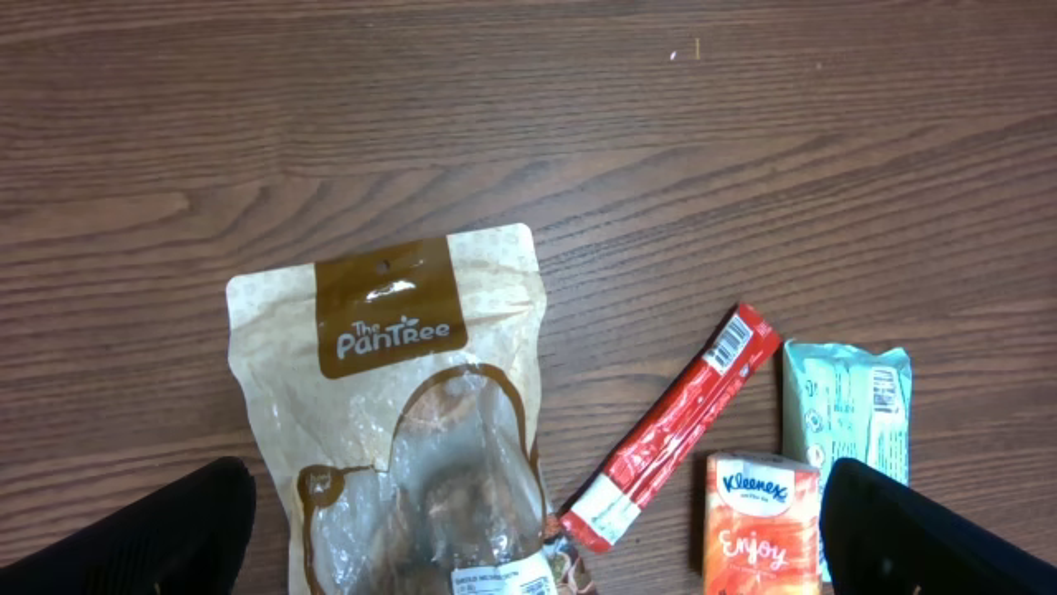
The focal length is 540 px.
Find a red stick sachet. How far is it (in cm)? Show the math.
Location: (644, 461)
Endpoints: (579, 539), (762, 319)
Span in pixels = sqrt((762 - 579)**2 + (539 - 319)**2) = 286 px
True span ~ 15.7 cm
Depth = focal length * true span / span in pixels = 540 * 15.7 / 286 = 29.6 cm
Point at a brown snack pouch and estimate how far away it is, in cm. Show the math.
Location: (383, 362)
Endpoints: (252, 426), (537, 409)
Span in pixels = sqrt((537 - 252)**2 + (426 - 409)**2) = 286 px
True span ~ 14.0 cm
Depth = focal length * true span / span in pixels = 540 * 14.0 / 286 = 26.4 cm
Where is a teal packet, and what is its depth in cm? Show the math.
Location: (846, 404)
Endpoints: (783, 415), (908, 417)
Span in pixels = sqrt((908 - 783)**2 + (417 - 415)**2) = 125 px
True span ~ 7.2 cm
Depth = focal length * true span / span in pixels = 540 * 7.2 / 125 = 31.1 cm
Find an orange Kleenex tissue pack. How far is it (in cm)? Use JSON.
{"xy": [762, 501], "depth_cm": 26.8}
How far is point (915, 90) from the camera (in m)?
0.34
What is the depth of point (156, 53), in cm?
27.4
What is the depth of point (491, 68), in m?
0.30
